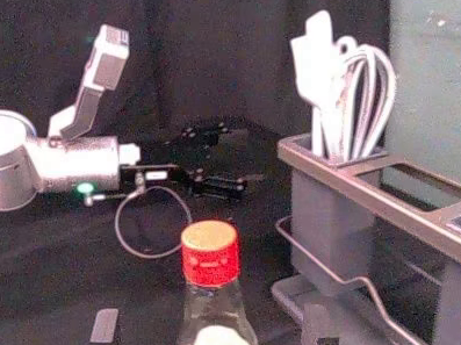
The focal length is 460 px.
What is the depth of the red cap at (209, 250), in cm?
24.8
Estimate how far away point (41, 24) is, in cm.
79.3
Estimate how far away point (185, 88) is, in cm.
94.2
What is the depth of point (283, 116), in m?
1.015
